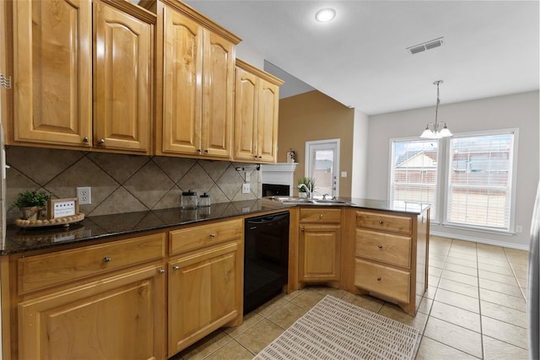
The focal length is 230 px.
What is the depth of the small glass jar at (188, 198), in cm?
201.6
